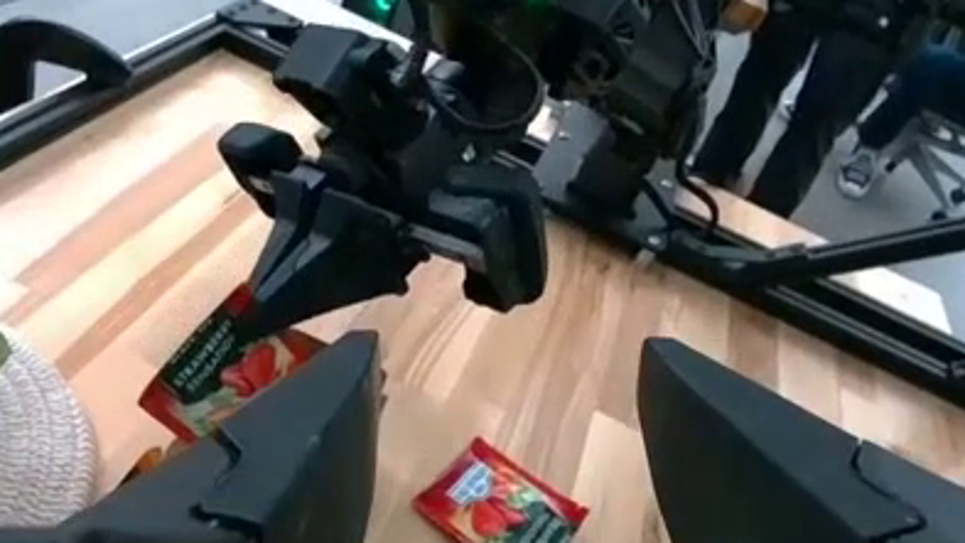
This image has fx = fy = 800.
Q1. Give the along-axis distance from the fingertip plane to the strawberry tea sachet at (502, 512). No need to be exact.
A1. 25 cm

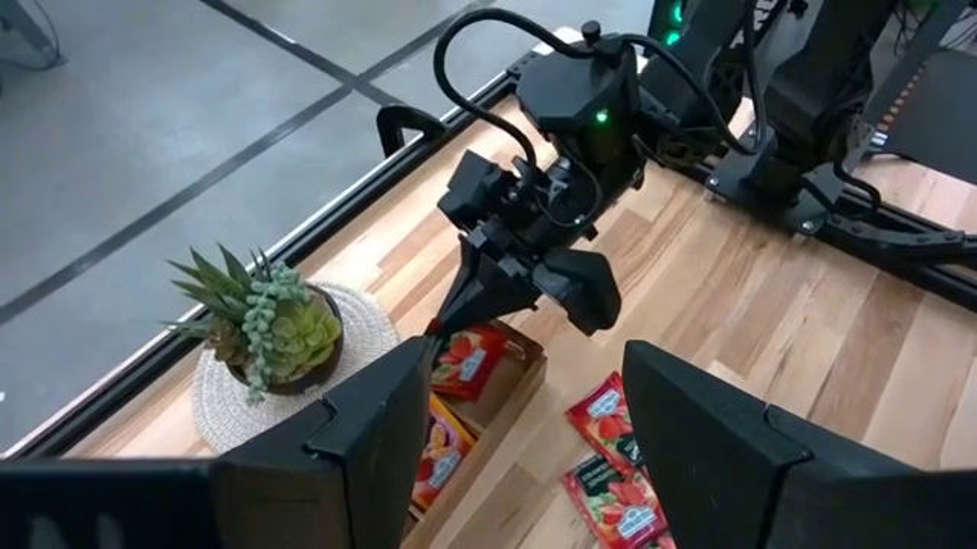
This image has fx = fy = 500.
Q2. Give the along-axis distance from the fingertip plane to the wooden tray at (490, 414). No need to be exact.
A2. 25 cm

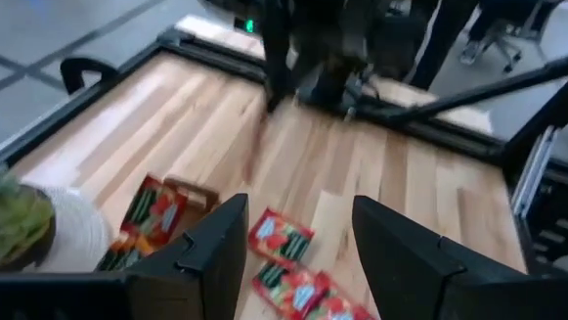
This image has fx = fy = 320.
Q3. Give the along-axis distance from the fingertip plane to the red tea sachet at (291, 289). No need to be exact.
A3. 20 cm

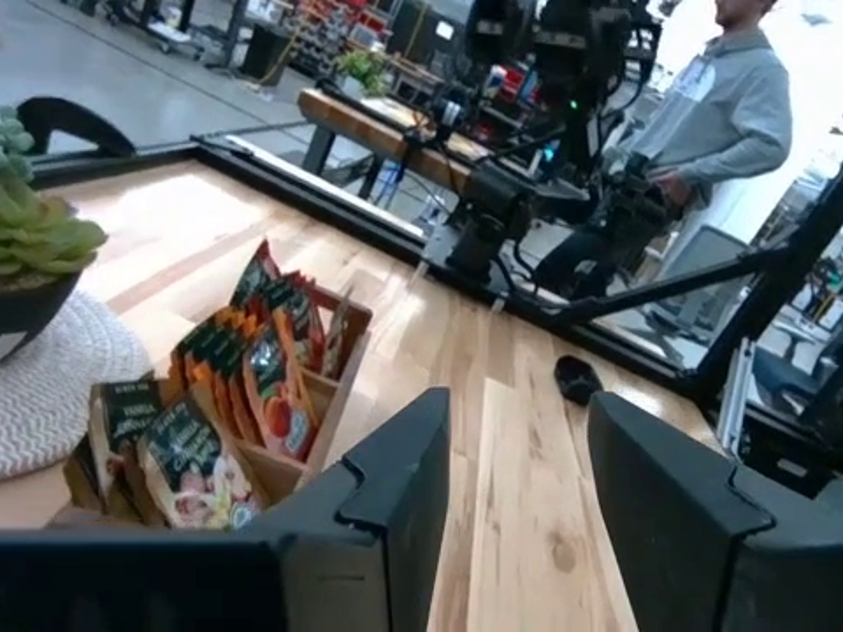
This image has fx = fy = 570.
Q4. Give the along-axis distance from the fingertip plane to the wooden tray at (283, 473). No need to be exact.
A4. 13 cm

